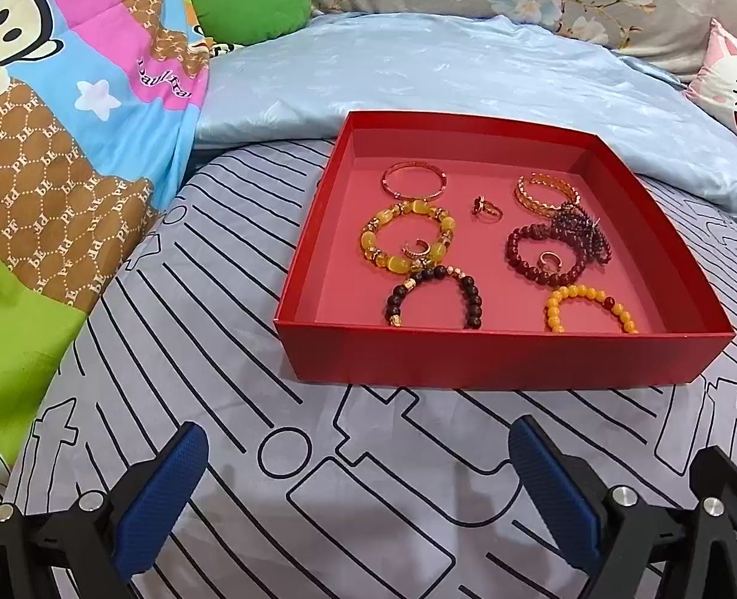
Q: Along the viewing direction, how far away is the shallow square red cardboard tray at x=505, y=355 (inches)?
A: 6 inches
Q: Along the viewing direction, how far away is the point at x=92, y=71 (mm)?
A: 275 millimeters
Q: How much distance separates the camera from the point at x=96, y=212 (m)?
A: 0.27 meters
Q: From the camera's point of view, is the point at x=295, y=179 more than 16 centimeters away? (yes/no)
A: yes
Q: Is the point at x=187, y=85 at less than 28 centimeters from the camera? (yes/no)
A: no
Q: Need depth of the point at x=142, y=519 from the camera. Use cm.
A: 6 centimeters
